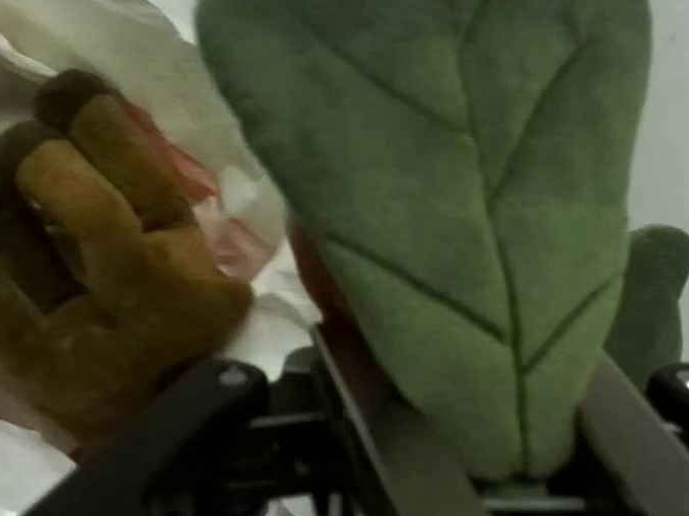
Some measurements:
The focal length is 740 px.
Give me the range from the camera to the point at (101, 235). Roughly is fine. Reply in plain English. The point at (101, 235) sits about 0.27 meters away.
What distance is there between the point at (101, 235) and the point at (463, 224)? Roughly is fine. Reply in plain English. The distance is about 0.21 meters.
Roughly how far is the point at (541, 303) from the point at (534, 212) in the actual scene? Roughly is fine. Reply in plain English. 0.01 meters
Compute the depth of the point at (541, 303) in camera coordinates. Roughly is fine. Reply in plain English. Estimated at 0.09 meters.
